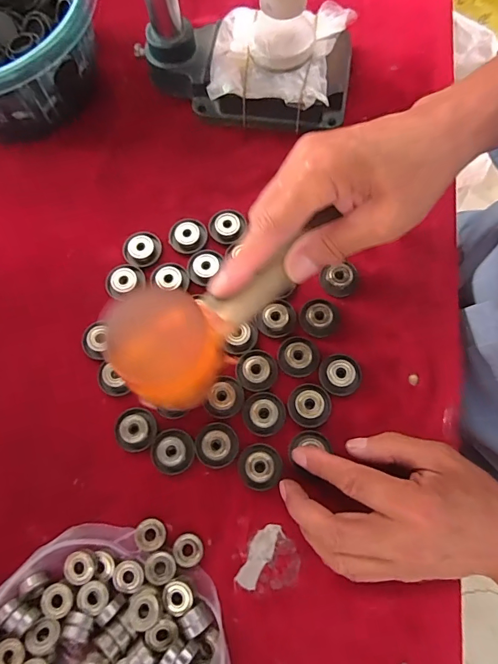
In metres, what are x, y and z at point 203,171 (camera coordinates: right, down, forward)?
(-0.043, -0.151, 0.393)

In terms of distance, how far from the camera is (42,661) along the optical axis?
28.1 cm

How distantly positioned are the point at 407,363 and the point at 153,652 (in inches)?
10.80

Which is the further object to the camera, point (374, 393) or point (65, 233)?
point (65, 233)

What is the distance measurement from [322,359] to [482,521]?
0.150 meters

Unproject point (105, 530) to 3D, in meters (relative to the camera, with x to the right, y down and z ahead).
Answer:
(-0.103, 0.143, 0.301)

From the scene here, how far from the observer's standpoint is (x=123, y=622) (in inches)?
11.17

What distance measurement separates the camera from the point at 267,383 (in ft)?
1.098

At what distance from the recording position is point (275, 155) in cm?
39.2

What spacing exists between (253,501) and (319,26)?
1.428ft

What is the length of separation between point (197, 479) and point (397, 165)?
255mm

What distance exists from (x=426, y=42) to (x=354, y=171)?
0.334m

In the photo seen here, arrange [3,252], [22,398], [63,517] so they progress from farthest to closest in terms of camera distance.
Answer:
[3,252]
[22,398]
[63,517]

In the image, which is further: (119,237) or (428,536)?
(119,237)

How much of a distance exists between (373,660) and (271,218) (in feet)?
0.979

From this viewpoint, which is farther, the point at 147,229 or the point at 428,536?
the point at 147,229

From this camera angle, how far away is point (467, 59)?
651mm

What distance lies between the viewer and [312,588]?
0.294m

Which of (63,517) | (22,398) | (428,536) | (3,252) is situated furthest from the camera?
(3,252)

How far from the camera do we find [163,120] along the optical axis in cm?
41.4

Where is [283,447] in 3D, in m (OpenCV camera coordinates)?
(0.026, 0.089, 0.322)

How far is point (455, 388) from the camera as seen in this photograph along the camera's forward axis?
333mm

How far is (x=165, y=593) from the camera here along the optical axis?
0.943 feet
